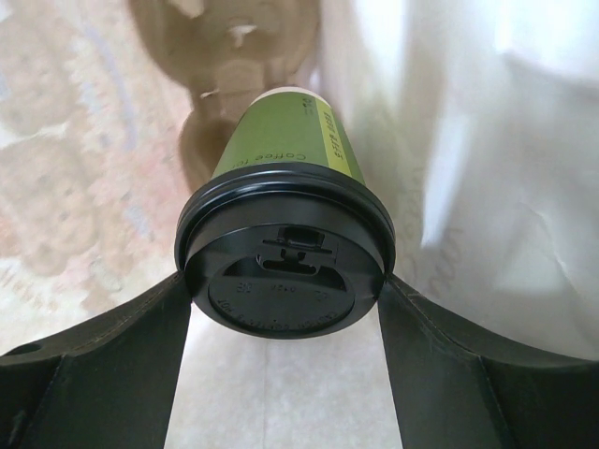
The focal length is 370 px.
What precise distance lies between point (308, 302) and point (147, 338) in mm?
59

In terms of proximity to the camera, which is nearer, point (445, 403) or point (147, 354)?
point (445, 403)

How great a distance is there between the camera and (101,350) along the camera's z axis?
76 millimetres

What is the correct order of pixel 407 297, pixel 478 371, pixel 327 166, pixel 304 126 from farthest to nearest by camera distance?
1. pixel 304 126
2. pixel 327 166
3. pixel 407 297
4. pixel 478 371

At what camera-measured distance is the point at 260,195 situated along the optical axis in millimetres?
120

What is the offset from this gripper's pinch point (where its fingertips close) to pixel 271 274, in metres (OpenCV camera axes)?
(-0.004, -0.003, -0.023)

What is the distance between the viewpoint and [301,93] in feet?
0.62

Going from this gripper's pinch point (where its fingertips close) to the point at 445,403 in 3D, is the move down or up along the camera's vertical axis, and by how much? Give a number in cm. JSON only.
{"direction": "down", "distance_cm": 1.7}

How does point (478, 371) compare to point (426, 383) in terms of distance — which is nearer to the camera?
point (478, 371)

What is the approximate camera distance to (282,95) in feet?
0.61

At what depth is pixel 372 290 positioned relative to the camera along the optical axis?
134 mm

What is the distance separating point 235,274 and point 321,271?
0.098 feet

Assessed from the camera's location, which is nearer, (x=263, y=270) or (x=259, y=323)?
(x=263, y=270)

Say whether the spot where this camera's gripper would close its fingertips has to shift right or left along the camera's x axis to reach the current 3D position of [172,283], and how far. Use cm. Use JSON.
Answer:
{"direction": "left", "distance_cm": 3.6}

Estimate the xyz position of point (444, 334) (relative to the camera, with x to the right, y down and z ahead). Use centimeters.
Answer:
(3.1, 2.3, 8.0)

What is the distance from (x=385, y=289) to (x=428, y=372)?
0.04 m

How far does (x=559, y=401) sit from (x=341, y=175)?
3.48 inches

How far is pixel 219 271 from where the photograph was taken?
125mm

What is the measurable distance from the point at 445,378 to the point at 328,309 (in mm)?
68

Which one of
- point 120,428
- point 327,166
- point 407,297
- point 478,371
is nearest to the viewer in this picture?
point 478,371

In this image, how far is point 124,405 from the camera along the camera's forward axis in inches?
3.37

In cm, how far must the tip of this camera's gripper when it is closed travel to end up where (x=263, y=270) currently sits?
2.4

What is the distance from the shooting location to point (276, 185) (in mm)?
118

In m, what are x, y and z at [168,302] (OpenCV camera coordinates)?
(-0.041, 0.023, 0.112)

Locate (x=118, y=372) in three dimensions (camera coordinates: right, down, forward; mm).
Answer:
(-42, 33, 82)

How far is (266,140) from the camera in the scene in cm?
14.2
